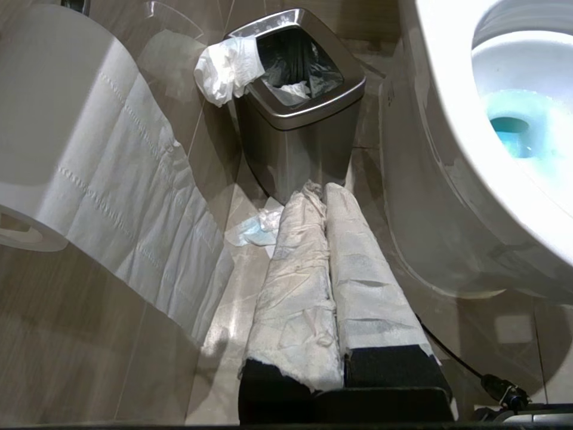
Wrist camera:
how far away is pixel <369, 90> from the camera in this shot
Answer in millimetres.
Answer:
I'd estimate 1043 millimetres.
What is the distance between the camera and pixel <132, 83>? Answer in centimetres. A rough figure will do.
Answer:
Estimated at 21 centimetres.
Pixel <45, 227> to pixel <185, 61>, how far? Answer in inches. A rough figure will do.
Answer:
18 inches
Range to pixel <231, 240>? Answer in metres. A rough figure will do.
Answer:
Approximately 0.83 metres.
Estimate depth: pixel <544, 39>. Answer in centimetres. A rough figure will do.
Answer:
Around 57 centimetres.
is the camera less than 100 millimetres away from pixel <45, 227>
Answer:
No.
